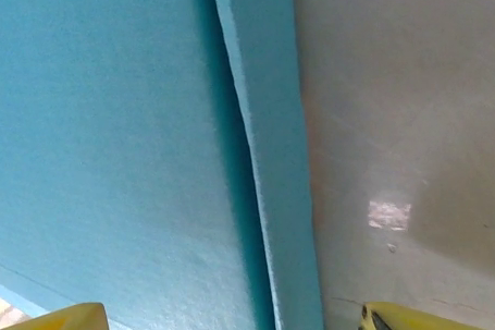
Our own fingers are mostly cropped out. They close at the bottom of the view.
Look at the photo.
Q: how far left right up down to get on the box at x=78, y=119
(in cm) Roughly is fine.
A: Left 4 centimetres, up 3 centimetres.
Q: Is the box at x=78, y=119 beyond where the jaws end up after a 10 centimetres advance along their pointing direction? True or false?
A: False.
